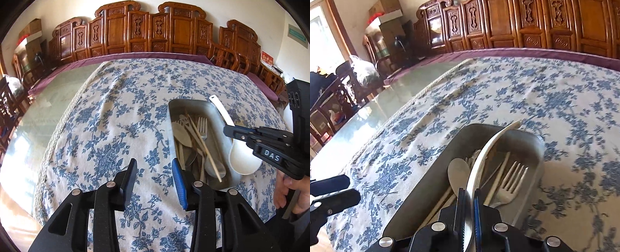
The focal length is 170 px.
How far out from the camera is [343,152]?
439 millimetres

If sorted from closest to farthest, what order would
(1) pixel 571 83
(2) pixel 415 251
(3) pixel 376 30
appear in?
(2) pixel 415 251 < (1) pixel 571 83 < (3) pixel 376 30

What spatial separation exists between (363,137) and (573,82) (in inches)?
24.74

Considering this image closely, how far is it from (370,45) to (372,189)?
6.252 ft

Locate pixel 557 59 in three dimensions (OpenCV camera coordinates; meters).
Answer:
(0.521, -0.405, 0.806)

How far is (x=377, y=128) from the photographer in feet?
1.55

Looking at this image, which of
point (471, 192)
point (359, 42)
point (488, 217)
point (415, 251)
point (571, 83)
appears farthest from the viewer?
point (359, 42)

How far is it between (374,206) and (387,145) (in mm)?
161

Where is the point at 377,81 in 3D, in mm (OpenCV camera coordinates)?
(-939, -509, 1619)

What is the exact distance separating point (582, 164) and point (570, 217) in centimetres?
8.4

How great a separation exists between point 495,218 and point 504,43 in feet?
4.49

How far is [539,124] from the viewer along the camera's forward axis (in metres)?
0.28

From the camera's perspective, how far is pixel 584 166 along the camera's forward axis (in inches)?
7.54

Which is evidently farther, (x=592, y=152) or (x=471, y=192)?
(x=592, y=152)

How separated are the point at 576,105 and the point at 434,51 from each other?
5.526ft

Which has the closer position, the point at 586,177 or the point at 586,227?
the point at 586,227

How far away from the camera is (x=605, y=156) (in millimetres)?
188

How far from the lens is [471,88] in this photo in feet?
1.54

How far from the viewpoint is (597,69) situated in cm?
40.6

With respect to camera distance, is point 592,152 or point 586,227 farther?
point 592,152

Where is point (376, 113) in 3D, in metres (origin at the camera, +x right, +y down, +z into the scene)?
(-0.334, -0.057, 0.575)

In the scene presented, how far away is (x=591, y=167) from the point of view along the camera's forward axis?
18.5 cm

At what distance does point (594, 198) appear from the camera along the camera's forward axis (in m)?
0.15
